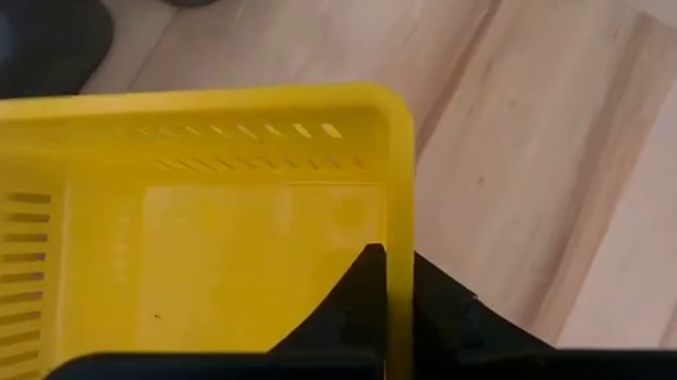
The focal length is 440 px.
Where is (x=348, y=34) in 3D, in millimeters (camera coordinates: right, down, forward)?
(5, -74, 207)

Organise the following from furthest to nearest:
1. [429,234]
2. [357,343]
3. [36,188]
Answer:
[429,234], [36,188], [357,343]

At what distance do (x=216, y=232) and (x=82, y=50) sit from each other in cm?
10.8

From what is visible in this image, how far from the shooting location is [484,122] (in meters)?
0.203

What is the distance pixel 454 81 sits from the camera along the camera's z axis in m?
0.205

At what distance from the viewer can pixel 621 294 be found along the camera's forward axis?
194 millimetres

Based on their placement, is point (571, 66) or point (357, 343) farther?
point (571, 66)

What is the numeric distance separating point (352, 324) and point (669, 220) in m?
0.203

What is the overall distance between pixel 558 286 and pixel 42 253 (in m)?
0.217

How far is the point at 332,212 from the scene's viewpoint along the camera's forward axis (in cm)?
17.0

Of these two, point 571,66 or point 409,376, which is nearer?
point 409,376

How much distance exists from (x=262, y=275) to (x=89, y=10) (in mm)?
142

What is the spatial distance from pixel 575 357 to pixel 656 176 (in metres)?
0.215

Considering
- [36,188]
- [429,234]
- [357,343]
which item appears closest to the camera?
[357,343]

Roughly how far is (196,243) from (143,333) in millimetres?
44

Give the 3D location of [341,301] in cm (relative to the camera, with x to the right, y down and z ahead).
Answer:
(0.1, 1.9, 7.4)

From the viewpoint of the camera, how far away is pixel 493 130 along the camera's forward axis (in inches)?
7.98

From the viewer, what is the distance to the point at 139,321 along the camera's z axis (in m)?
0.181

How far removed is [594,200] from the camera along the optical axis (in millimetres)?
200

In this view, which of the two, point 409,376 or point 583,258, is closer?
point 409,376

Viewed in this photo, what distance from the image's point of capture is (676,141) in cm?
20.4

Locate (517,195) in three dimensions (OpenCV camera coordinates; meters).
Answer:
(0.084, 0.002, 0.200)

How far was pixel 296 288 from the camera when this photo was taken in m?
0.174
